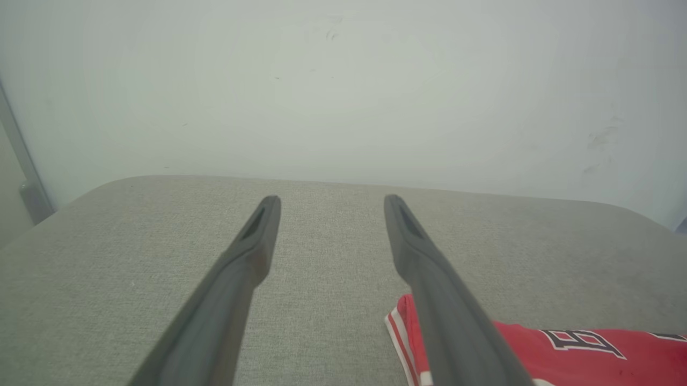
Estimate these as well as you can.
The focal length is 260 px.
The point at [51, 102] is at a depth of 0.57 meters.
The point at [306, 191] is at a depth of 0.45 meters.
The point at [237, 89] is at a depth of 0.57 meters.
